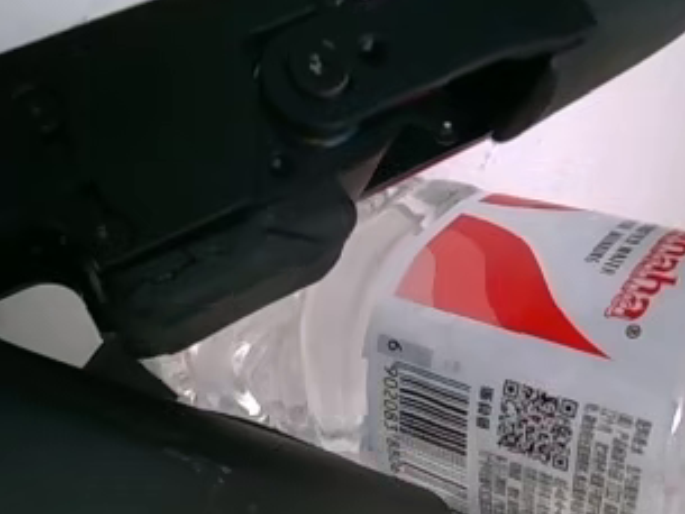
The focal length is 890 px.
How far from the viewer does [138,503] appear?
0.066 m

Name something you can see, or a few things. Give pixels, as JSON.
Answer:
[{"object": "bottle", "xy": [647, 384]}]

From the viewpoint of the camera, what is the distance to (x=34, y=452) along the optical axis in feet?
0.199

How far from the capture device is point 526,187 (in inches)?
13.37

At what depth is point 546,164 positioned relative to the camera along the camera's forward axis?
1.136 ft
